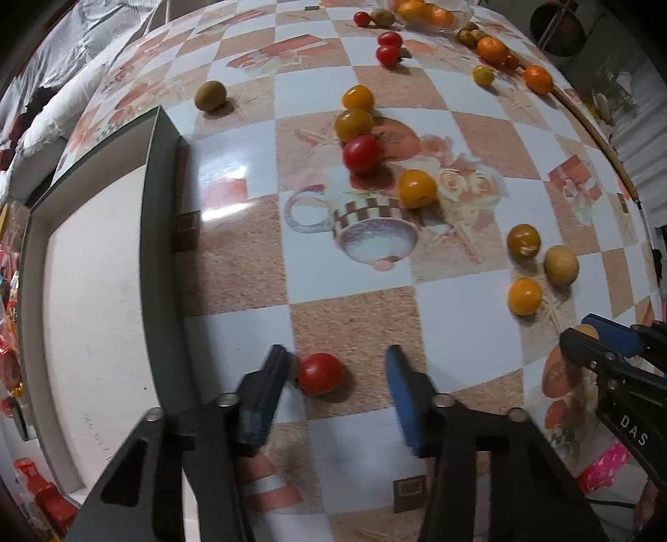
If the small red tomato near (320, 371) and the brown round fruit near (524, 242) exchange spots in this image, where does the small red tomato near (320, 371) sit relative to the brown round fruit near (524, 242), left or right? right
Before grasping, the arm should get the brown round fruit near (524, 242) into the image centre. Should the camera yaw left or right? right
